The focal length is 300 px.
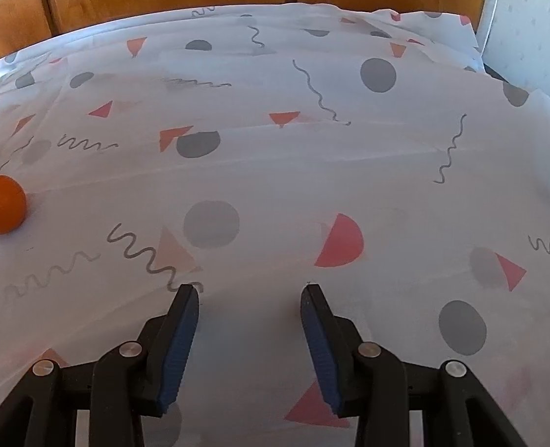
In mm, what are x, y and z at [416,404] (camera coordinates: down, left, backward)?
(50, -40, -66)

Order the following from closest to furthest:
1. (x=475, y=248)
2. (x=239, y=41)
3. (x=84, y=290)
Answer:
(x=84, y=290), (x=475, y=248), (x=239, y=41)

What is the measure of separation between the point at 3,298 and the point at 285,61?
274mm

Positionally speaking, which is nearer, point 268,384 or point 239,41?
point 268,384

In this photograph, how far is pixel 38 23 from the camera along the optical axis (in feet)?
0.94

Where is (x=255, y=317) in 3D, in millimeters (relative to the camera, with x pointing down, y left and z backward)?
(41, 8, -125)

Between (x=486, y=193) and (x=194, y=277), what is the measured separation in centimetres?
20.1

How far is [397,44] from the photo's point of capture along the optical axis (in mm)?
298

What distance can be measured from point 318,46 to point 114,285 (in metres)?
0.29

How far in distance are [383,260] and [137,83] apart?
0.27 metres

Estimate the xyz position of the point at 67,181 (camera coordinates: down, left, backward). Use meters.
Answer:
(-0.028, 0.143, -0.171)

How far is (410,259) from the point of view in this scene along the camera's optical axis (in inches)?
5.75

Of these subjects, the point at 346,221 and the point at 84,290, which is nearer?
the point at 84,290

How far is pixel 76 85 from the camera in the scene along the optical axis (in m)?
0.25

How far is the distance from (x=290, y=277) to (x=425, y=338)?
0.07m

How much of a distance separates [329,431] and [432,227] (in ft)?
0.40

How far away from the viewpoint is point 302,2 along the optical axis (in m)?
0.36

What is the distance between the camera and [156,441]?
87 mm

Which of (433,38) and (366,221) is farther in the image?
(433,38)

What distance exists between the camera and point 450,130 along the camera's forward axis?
0.21 meters

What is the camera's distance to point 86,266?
135 mm

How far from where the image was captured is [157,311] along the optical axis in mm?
124

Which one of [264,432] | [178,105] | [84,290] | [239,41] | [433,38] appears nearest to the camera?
[264,432]
